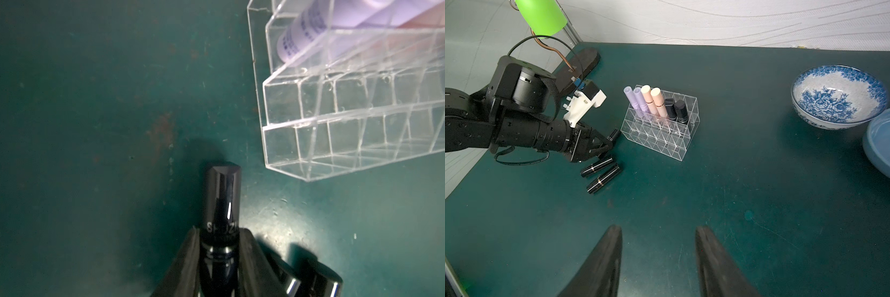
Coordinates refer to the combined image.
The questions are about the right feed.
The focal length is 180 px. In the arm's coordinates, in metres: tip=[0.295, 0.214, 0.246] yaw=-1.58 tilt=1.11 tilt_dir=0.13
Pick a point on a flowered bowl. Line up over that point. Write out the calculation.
Flowered bowl: at (839, 96)
Where the gripper would land: (697, 262)
Error right in the image ≈ 0.276 m
Error up in the image ≈ 0.220 m
Image right, in the arm's axes = (cos(yaw), sin(yaw)) = (cos(-1.58), sin(-1.58)) = (-0.009, -1.000)
Image up, in the arm's axes = (-sin(yaw), cos(yaw)) = (1.000, -0.009)
Move = error right × image right + error up × image up = 0.276 × (-0.009, -1.000) + 0.220 × (1.000, -0.009) = (0.218, -0.278) m
New position = tip + move = (0.295, 0.214) + (0.218, -0.278) = (0.513, -0.064) m
Distance to move = √(0.218² + (-0.278)²) = 0.353 m
Already lined up (within 0.02 m)? 0.353 ≥ 0.02, so no
